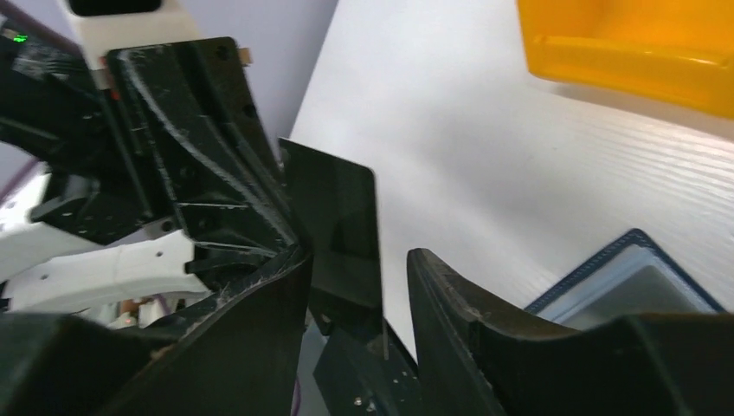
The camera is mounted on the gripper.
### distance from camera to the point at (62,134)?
The z-distance from the camera to the point at (62,134) is 8.1 inches.

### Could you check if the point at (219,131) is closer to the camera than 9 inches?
yes

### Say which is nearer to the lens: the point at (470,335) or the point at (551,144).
Of the point at (470,335) and the point at (551,144), the one in front from the camera's view is the point at (470,335).

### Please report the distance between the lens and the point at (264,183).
Seen from the camera, the point at (264,183) lies at a depth of 6.9 inches.

